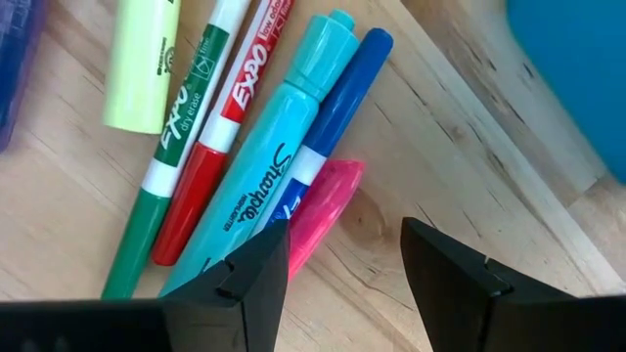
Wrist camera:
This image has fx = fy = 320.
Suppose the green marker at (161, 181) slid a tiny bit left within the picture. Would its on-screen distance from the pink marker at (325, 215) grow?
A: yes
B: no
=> A
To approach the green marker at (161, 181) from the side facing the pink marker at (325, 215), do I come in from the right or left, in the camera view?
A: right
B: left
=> A
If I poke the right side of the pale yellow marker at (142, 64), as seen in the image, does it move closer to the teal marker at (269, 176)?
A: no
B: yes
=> A
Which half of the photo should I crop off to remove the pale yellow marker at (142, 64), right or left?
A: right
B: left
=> B
